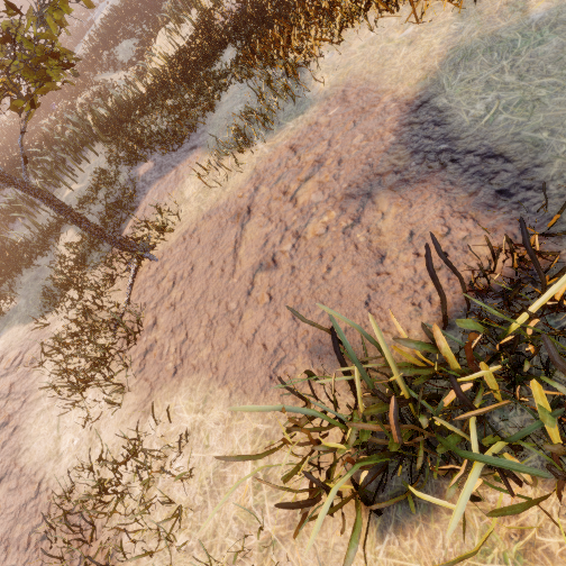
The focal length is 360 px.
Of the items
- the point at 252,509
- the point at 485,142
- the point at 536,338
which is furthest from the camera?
the point at 485,142

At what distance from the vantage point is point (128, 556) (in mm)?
3903

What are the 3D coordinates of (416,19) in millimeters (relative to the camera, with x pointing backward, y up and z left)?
(-5383, 3801, -1897)

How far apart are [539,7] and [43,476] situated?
8972mm

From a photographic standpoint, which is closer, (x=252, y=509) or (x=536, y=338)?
(x=536, y=338)

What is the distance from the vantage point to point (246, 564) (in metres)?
3.28

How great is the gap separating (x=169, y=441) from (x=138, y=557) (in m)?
1.21

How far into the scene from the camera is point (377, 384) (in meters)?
3.41

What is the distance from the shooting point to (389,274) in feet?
12.7

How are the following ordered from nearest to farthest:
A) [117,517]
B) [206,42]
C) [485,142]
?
[485,142] < [117,517] < [206,42]

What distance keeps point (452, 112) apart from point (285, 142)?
2.63 m

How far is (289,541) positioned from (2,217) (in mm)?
16975

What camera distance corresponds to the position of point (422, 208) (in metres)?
4.01

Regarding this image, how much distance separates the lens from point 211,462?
402cm

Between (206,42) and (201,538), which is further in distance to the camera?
(206,42)

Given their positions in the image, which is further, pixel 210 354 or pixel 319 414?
pixel 210 354

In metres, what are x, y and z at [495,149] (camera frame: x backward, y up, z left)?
(-3.83, 1.35, -2.15)

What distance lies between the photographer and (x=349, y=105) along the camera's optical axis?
5.55 m

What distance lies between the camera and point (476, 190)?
3744 millimetres

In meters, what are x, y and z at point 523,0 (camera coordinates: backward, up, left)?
(-4.51, 3.35, -2.84)

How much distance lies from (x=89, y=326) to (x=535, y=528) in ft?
22.4

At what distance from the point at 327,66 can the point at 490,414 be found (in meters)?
6.02

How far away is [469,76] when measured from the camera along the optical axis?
4.46 metres
